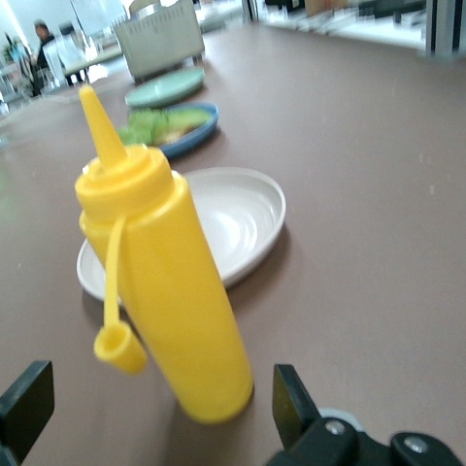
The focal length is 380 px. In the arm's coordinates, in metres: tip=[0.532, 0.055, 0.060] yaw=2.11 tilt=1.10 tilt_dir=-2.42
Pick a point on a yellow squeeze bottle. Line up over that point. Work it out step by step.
Yellow squeeze bottle: pixel (165, 282)
Going straight down, the gripper lands at: (212, 440)
Gap right in the picture ≈ 0.015 m, after correcting for the viewing angle (in raw pixels, the point is left of the landing spot)
Gap up in the picture ≈ 0.011 m
Picture right, in the arm's axes = (cos(yaw), sin(yaw)) = (cos(2.11), sin(2.11)) = (-0.513, 0.858)
Picture up, in the arm's axes = (-sin(yaw), cos(yaw)) = (-0.858, -0.513)
Move = gap right × picture right + gap up × picture up = 0.015 × (-0.513, 0.858) + 0.011 × (-0.858, -0.513) = (-0.017, 0.007) m
Target = tip + move = (0.532, 0.055) + (-0.017, 0.007) = (0.515, 0.062) m
Distance to move = √((-0.017)² + 0.007²) = 0.018 m
Lined up already (within 0.02 m)? 0.018 < 0.02, so yes
